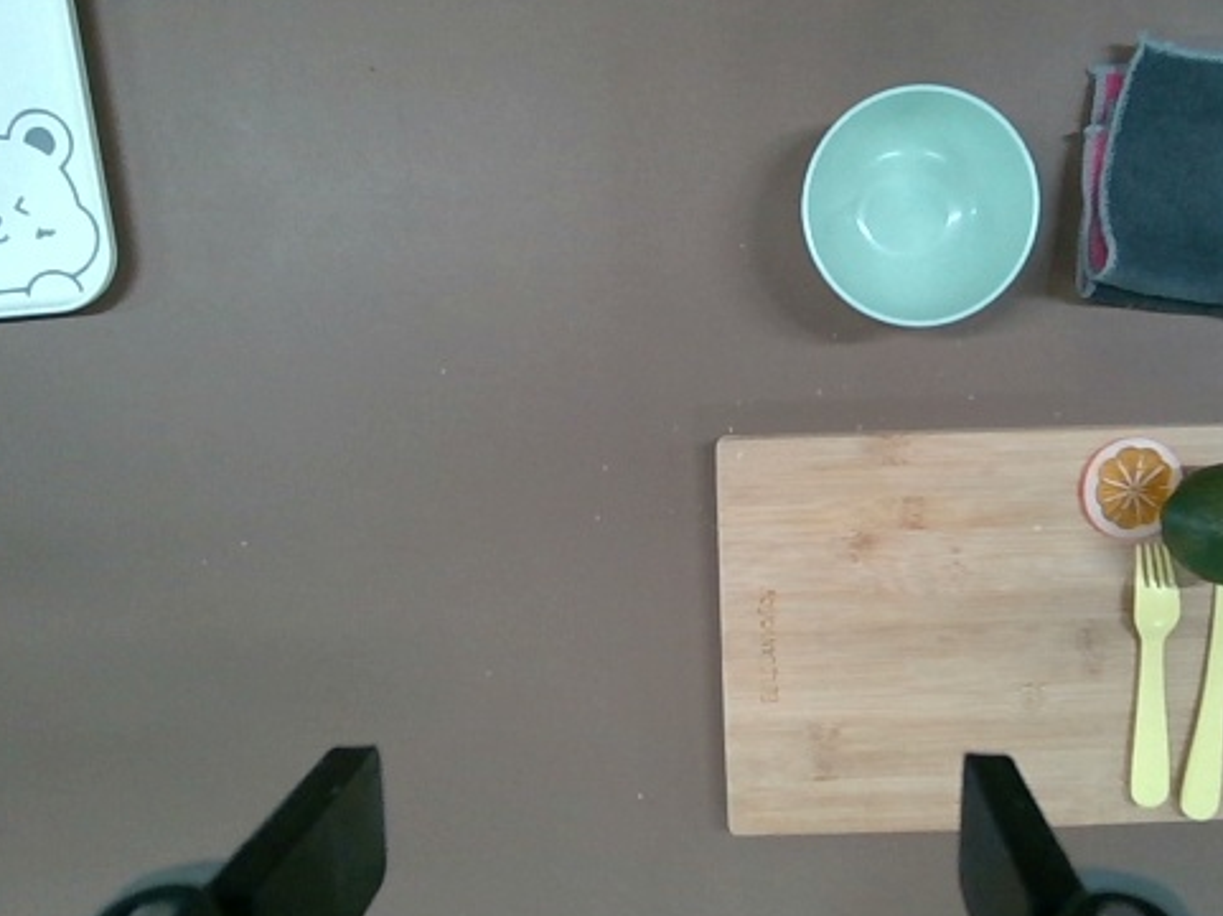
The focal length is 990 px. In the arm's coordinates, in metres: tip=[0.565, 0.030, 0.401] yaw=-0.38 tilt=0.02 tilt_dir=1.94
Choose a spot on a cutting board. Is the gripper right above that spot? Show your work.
Cutting board: at (924, 606)
Spot straight below the gripper: (728, 453)
Offset right in the image ≈ 0.110 m
Offset up in the image ≈ -0.090 m
Image right, in the arm's axes = (cos(yaw), sin(yaw)) = (cos(-0.38), sin(-0.38)) = (0.929, -0.371)
Image up, in the arm's axes = (-sin(yaw), cos(yaw)) = (0.371, 0.929)
Move = offset right · image right + offset up · image up = 0.110 · (0.929, -0.371) + (-0.090) · (0.371, 0.929) = (0.069, -0.124) m
New position = tip + move = (0.565, 0.030) + (0.069, -0.124) = (0.634, -0.094) m
Length of the move = √(0.069² + (-0.124)²) = 0.142 m
Lined up (within 0.02 m)? 0.142 ≥ 0.02, so no
